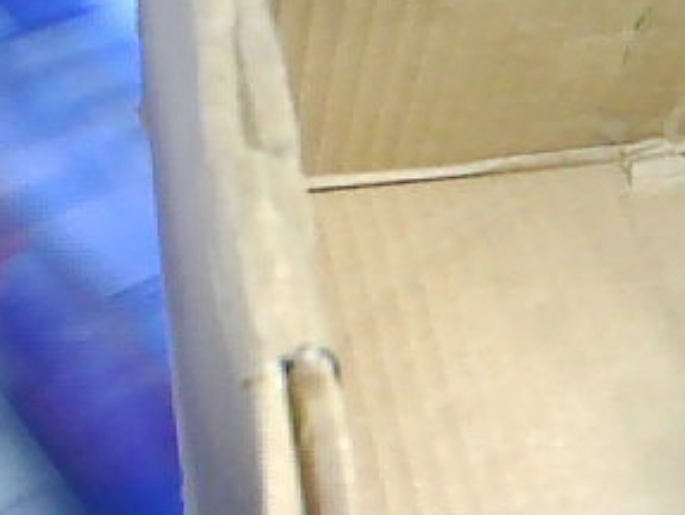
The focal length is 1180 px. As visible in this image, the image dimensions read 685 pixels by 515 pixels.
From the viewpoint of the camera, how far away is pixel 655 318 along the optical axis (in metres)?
0.34

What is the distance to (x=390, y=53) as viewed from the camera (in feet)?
1.02

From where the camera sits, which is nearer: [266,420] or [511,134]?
[266,420]

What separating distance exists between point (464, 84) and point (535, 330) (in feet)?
0.23

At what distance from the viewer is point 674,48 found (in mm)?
325

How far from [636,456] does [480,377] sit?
0.146ft

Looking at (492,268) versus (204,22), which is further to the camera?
(492,268)

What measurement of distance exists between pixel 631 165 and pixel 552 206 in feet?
0.10

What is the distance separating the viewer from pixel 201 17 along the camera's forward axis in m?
0.13

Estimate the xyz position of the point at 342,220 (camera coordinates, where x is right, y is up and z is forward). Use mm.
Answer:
(0, 11, 353)

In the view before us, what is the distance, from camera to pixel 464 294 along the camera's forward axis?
1.094ft

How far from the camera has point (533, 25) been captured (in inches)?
12.05

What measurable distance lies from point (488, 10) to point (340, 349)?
0.379ft

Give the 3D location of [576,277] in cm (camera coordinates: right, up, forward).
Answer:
(6.6, -0.6, 33.8)

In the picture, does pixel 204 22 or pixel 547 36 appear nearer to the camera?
pixel 204 22

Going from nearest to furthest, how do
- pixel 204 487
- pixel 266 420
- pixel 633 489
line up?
pixel 266 420
pixel 204 487
pixel 633 489

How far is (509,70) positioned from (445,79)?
0.057 ft

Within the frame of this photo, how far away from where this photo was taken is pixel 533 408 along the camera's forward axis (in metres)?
0.32

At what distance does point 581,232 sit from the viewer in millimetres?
346

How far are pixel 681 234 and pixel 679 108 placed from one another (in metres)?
0.04

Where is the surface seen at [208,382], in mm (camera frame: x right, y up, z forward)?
(-15, -14, 134)

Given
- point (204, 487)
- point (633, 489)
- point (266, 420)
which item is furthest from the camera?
point (633, 489)

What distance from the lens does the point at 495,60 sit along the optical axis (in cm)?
31.5
